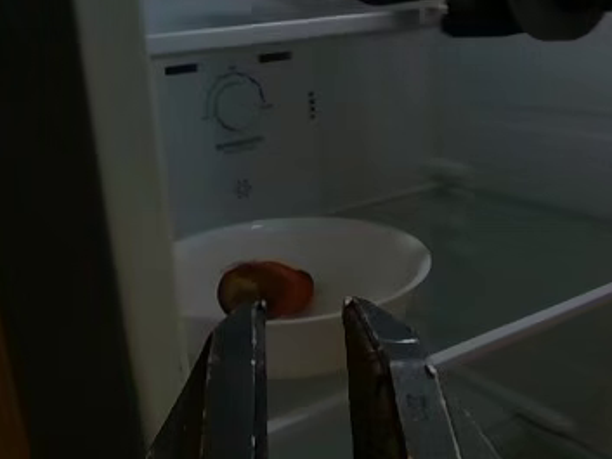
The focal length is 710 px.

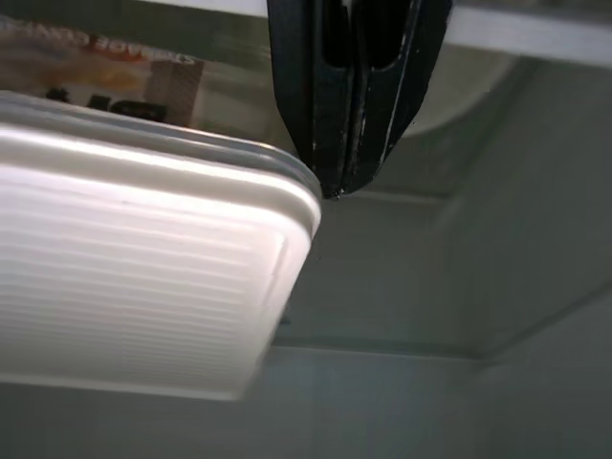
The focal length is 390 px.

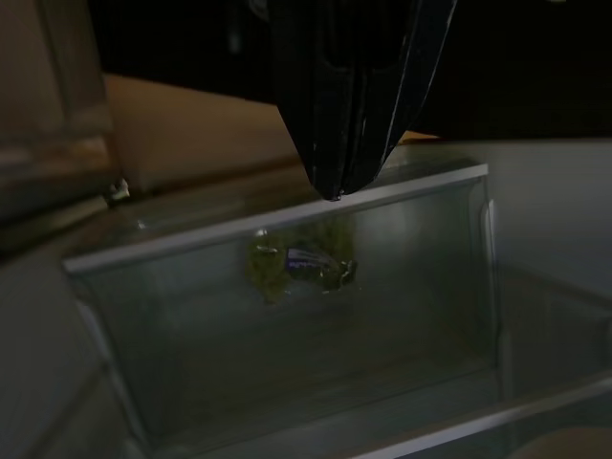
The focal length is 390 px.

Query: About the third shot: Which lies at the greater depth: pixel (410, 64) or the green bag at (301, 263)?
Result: the green bag at (301, 263)
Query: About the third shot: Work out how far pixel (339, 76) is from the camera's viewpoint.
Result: 7.1 centimeters
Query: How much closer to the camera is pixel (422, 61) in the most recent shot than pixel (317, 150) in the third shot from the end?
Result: 58.5 centimeters
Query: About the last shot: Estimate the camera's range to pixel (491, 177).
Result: 46.1 centimeters
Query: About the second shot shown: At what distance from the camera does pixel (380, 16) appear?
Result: 6.7 centimeters
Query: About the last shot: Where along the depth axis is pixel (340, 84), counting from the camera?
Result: 7.2 centimeters
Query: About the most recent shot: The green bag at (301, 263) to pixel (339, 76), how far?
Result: 49.6 centimeters
